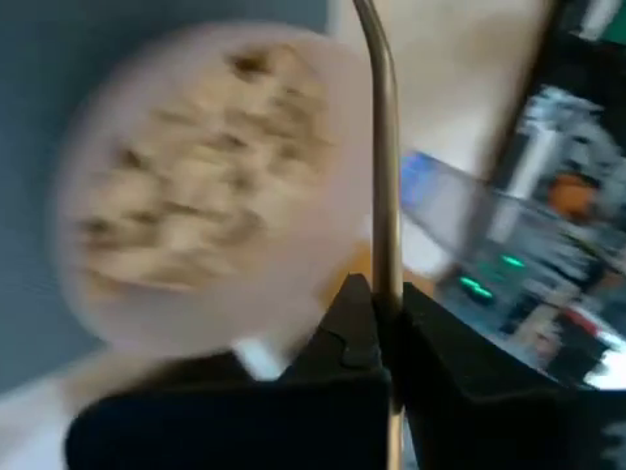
**How far away from the viewer does the point at [20, 285] sit? Use a full sentence.**
The camera is separated from the point at [20, 285] by 214 mm.

**At what distance from the camera does the point at [157, 379] appear? Use a full sentence.**
The photo places the point at [157, 379] at a depth of 335 mm.

**Along the viewing direction, how far away is the point at [150, 380]? Use a full sentence.**
The distance from the camera to the point at [150, 380] is 331 mm.

**What distance is the point at [118, 265] from the camera at? Tell me briefly.**
The point at [118, 265] sits 164 mm from the camera.

**Looking at this photo, what's the depth of the point at [343, 88]? Tell me briefly.**
The depth of the point at [343, 88] is 213 mm.

**Let me know the depth of the point at [502, 236]. Use a full sentence.**
The point at [502, 236] lies at roughly 328 mm from the camera.

**What's the range from the camera to the point at [419, 103]? Use a full sentence.**
Looking through the camera, the point at [419, 103] is about 356 mm away.

